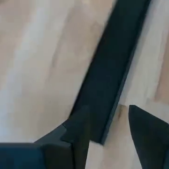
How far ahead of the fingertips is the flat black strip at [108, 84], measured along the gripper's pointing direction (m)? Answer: 0.081 m
